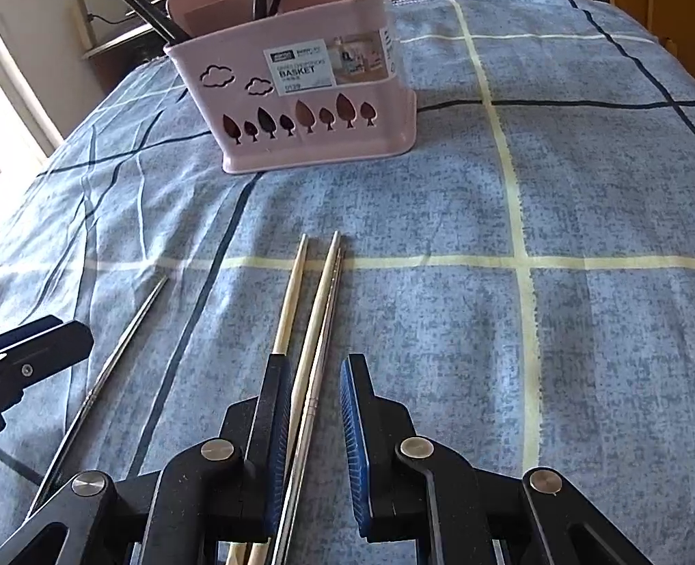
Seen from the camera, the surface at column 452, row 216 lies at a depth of 8.7 inches.
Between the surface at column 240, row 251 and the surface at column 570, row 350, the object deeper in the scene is the surface at column 240, row 251.
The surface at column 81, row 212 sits 12.8 inches from the camera.
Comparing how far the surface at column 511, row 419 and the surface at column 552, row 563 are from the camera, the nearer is the surface at column 552, row 563.
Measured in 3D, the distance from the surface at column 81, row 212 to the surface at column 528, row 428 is 14.9 inches.
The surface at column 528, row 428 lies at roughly 5.7 inches from the camera.
